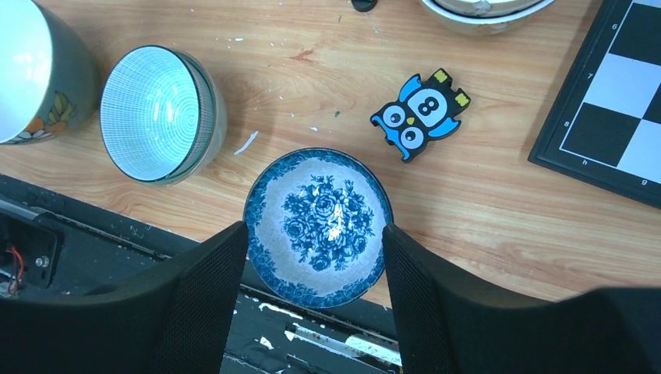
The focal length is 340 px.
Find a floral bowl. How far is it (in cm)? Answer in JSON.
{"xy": [319, 227], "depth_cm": 29.6}
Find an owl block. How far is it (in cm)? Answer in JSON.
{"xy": [419, 113], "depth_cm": 26.6}
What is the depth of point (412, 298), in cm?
9.3
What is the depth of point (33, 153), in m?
0.424
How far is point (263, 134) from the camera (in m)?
0.326
